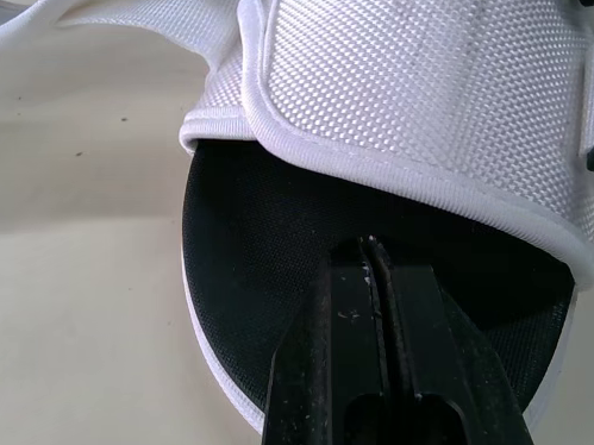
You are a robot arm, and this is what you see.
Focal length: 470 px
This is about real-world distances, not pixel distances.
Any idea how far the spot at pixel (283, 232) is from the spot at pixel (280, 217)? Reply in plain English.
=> Straight-line distance, the spot at pixel (283, 232) to the spot at pixel (280, 217): 0.4 centimeters.
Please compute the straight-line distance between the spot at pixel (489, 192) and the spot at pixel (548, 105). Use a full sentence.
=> The estimated distance from the spot at pixel (548, 105) to the spot at pixel (489, 192) is 2.7 centimeters.
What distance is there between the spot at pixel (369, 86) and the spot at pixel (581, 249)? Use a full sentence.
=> Measured point to point, the spot at pixel (369, 86) and the spot at pixel (581, 249) are 5.3 centimeters apart.
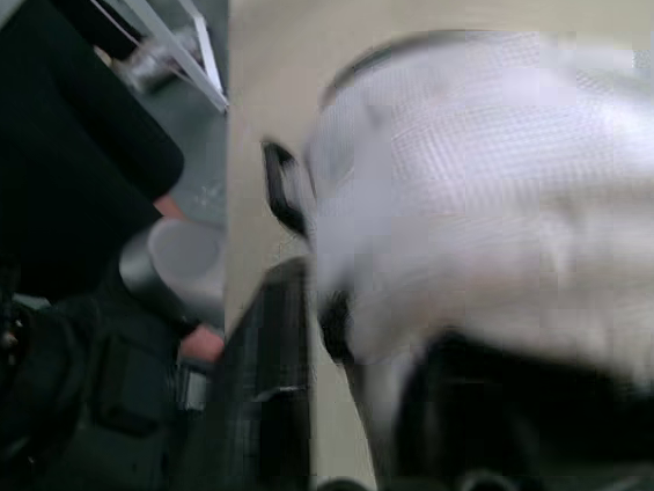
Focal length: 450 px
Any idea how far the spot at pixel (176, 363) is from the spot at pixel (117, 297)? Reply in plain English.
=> Straight-line distance, the spot at pixel (176, 363) to the spot at pixel (117, 297): 7.0 centimeters.
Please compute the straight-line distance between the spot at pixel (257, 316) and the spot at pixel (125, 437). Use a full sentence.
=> The estimated distance from the spot at pixel (125, 437) to the spot at pixel (257, 316) is 25.2 centimeters.
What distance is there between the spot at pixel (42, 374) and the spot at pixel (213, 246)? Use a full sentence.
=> Measured point to point, the spot at pixel (42, 374) and the spot at pixel (213, 246) are 20.3 centimeters apart.
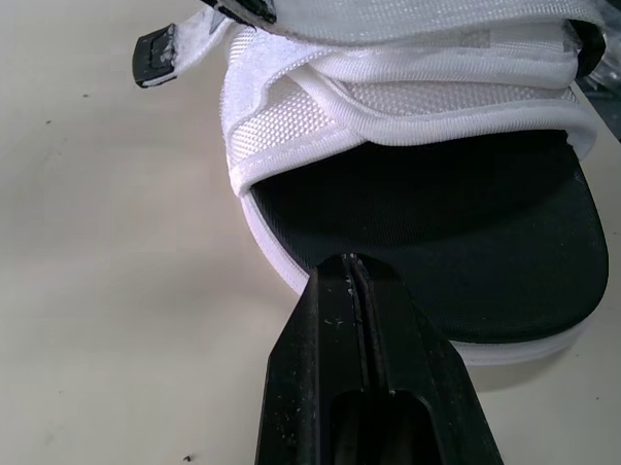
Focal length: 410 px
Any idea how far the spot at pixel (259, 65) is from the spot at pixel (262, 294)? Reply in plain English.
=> Straight-line distance, the spot at pixel (259, 65) to the spot at pixel (262, 294): 6.2 centimeters.
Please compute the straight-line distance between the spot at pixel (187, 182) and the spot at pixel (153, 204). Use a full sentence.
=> The estimated distance from the spot at pixel (153, 204) to the spot at pixel (187, 182) is 1.3 centimeters.
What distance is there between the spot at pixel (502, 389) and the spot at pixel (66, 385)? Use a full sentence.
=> Measured point to point, the spot at pixel (502, 389) and the spot at pixel (66, 385) are 11.1 centimeters apart.
